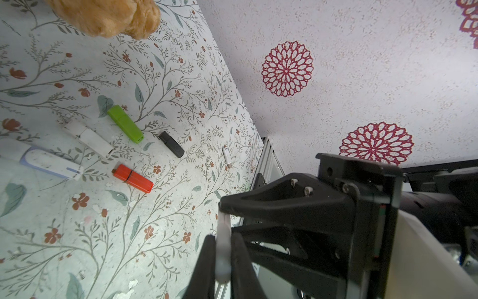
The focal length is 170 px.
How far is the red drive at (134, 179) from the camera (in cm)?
23.8
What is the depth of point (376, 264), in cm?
9.8
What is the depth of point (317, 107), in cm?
64.4
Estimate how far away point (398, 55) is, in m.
0.498
